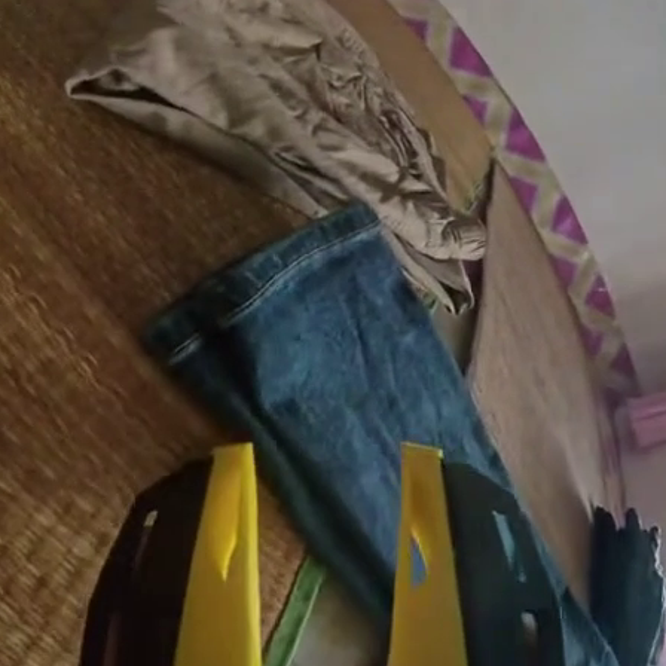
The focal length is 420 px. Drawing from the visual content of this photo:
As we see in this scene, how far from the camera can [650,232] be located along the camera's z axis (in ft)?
5.697

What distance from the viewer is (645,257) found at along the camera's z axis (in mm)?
1799

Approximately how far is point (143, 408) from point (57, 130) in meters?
0.177

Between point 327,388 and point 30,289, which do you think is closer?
point 30,289

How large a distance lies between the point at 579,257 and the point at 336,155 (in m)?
2.013

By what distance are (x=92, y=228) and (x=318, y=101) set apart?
294mm

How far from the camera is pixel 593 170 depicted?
1.707 metres

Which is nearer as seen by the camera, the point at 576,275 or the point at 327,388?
the point at 327,388

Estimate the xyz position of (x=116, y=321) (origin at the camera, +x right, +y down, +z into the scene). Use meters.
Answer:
(-0.107, -0.010, 0.196)

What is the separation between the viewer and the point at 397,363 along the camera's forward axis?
338 millimetres

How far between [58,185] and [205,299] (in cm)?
10.7

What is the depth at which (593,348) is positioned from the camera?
2124mm

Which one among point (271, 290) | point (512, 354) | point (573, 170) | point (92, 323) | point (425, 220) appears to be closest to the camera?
point (92, 323)

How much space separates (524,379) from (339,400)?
0.590m

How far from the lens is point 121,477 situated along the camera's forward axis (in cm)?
16.4

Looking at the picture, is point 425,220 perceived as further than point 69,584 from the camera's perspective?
Yes

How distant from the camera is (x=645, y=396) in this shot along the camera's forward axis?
193.0 centimetres

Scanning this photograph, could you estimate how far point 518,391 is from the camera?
2.235 feet

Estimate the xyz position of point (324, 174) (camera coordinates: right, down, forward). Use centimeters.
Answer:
(-0.6, -12.7, 33.2)

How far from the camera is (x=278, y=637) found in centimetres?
18.4

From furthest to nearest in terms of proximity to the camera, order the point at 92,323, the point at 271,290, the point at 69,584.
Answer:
the point at 271,290 → the point at 92,323 → the point at 69,584

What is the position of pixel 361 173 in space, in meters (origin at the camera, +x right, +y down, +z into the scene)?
(0.026, -0.148, 0.383)

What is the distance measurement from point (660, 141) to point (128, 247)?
2224 mm
